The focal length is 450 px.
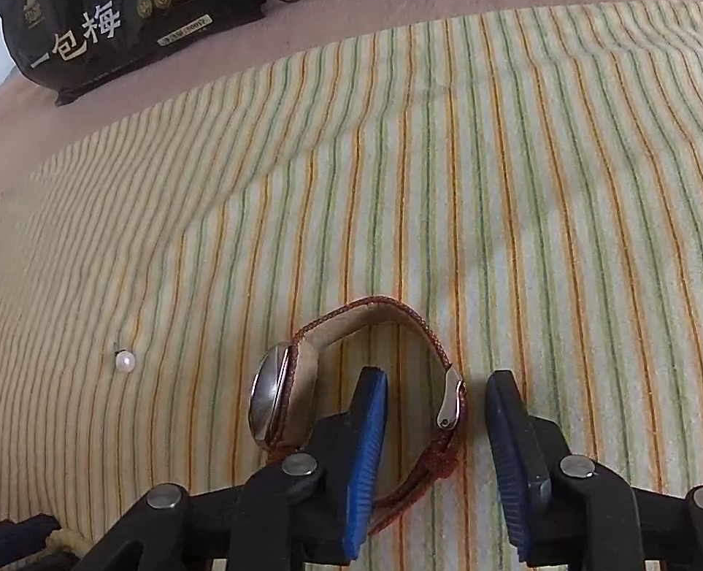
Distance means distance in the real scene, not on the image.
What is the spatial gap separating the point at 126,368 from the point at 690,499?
0.182m

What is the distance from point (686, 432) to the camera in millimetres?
96

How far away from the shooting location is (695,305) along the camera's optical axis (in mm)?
108

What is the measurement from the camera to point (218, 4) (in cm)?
25.6

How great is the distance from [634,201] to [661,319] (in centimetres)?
4.3

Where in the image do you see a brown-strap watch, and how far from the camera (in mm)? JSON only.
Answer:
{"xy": [309, 382], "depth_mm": 131}

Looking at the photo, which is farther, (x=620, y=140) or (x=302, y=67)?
(x=302, y=67)

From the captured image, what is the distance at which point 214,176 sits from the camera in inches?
7.64

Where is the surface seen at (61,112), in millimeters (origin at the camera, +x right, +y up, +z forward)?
(-267, 145, 320)

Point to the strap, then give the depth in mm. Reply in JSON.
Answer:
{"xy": [451, 399], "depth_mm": 106}

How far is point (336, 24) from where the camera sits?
0.235m

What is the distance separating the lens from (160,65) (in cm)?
28.6

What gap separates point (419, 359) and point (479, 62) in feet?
0.447

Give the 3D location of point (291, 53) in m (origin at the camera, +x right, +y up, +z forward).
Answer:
(-0.039, 0.131, 0.232)

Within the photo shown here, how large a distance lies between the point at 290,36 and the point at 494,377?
23.2cm

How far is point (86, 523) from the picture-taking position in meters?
0.142

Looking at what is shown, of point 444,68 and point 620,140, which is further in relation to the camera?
point 444,68

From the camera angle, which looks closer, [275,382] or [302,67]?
[275,382]

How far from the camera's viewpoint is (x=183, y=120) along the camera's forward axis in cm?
22.5
